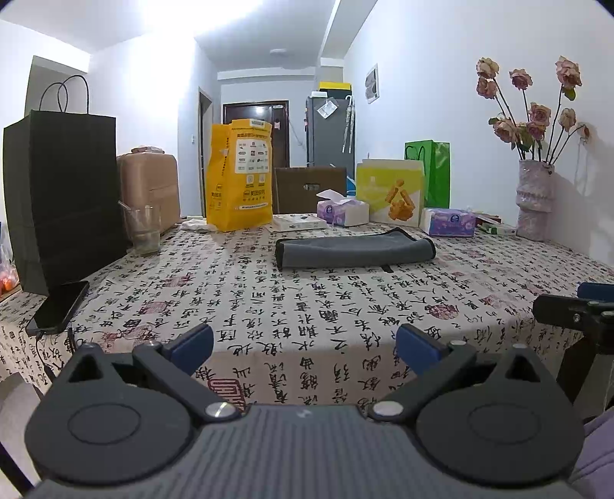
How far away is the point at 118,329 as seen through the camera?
28.0cm

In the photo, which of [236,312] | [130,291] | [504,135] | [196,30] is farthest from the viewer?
[196,30]

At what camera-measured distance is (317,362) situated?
0.266 m

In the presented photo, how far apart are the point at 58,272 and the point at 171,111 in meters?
2.836

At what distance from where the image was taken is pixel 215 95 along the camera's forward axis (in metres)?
4.081

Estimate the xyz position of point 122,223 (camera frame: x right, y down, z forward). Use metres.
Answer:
(-0.409, -0.073, 0.544)

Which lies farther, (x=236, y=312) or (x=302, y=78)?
(x=302, y=78)

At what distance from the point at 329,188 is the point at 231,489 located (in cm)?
156.2

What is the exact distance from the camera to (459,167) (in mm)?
1227

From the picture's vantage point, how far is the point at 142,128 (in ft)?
8.201

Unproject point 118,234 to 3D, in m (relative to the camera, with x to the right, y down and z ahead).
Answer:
(-0.411, -0.048, 0.534)

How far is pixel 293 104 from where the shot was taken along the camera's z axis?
4580 millimetres

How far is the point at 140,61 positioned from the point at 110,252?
10.390 feet

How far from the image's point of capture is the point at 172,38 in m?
2.254

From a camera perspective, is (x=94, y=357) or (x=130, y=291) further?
(x=130, y=291)

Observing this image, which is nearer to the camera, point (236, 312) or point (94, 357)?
point (94, 357)

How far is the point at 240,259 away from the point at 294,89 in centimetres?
492.7

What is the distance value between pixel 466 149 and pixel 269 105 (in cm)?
433.3

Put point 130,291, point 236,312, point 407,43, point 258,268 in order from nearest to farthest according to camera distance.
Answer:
1. point 236,312
2. point 130,291
3. point 258,268
4. point 407,43

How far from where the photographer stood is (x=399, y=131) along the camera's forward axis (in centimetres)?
192.2

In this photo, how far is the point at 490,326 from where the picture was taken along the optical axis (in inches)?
11.06

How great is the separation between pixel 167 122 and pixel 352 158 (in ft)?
7.170

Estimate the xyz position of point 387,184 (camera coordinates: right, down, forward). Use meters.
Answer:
(0.240, -0.214, 0.804)
